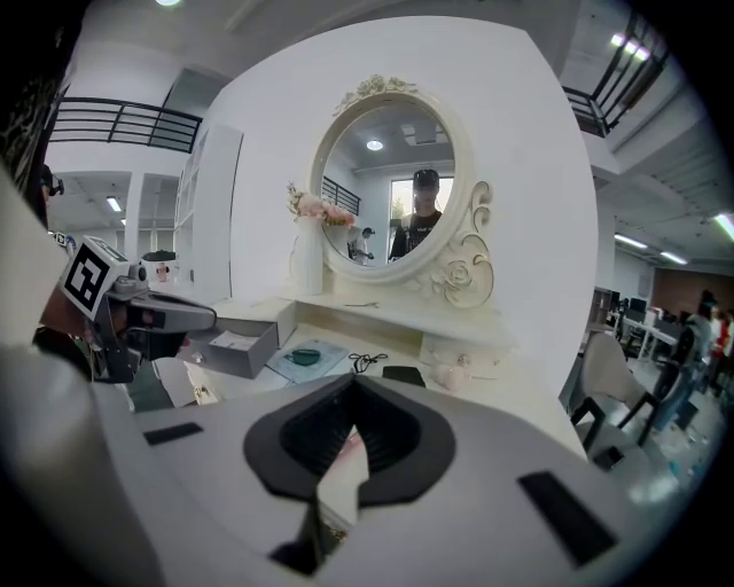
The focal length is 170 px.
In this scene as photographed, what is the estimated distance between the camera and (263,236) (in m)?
0.745

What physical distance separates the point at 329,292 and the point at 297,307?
118 mm

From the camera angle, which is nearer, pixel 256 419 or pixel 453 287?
pixel 256 419

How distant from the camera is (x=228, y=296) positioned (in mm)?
1015

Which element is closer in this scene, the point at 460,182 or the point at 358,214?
the point at 460,182

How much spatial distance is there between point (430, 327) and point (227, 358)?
364 millimetres

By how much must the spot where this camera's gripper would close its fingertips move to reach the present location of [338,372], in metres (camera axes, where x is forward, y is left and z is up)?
(0.193, 0.032, -0.093)

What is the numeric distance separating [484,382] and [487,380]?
0.042 ft

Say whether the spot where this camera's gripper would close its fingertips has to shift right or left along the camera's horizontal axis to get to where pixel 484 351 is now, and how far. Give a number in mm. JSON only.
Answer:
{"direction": "right", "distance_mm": 234}

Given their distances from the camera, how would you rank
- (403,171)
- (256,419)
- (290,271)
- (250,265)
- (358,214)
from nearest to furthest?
1. (256,419)
2. (403,171)
3. (358,214)
4. (290,271)
5. (250,265)

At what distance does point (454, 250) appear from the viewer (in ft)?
1.225

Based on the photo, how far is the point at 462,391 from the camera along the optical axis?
243mm

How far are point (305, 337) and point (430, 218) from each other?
0.450 m

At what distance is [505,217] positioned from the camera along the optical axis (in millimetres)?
309

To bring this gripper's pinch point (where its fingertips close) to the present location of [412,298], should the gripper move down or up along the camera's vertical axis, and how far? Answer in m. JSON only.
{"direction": "up", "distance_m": 0.037}

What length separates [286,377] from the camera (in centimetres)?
26.6

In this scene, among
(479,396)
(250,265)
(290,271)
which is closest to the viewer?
(479,396)

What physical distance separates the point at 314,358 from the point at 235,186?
1234 millimetres

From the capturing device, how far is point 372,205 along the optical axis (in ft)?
1.623

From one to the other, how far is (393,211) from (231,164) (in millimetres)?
1181

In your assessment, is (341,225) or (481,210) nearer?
(481,210)

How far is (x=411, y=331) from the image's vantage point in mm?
430

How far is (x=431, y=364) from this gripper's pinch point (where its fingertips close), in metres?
0.278

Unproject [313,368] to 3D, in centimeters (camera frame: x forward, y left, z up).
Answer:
(30.0, 8.6, -14.1)

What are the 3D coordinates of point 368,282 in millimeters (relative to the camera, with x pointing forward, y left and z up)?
(490, -24, 28)

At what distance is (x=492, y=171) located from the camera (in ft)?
0.984

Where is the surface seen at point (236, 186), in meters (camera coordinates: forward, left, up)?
(0.871, 0.795, 0.686)
